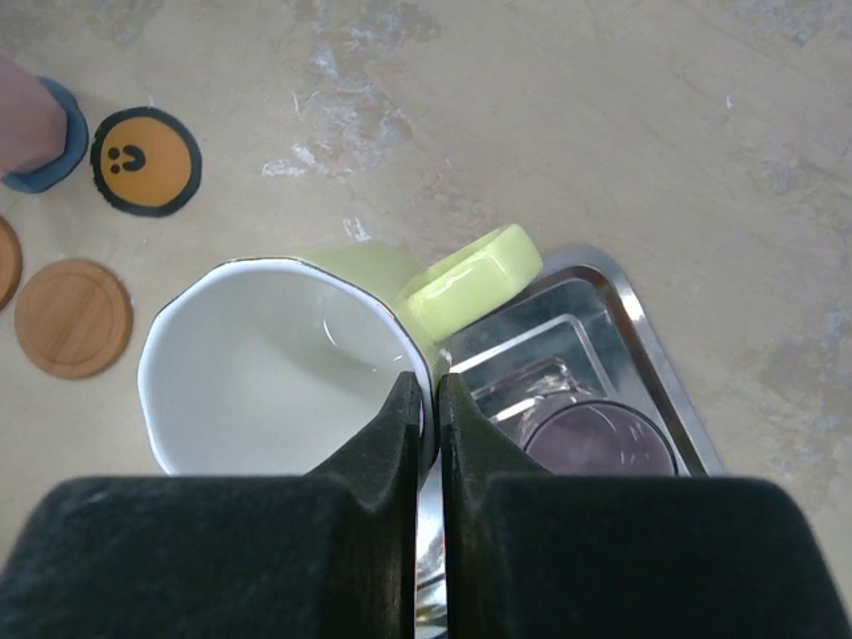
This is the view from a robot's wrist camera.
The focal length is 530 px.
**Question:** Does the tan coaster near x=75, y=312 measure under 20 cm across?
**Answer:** yep

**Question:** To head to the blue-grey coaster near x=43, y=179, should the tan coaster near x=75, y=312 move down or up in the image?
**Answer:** up

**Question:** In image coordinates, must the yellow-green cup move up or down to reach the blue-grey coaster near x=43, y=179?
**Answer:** up

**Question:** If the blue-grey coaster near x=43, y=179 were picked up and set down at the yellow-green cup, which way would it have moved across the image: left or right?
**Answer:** right

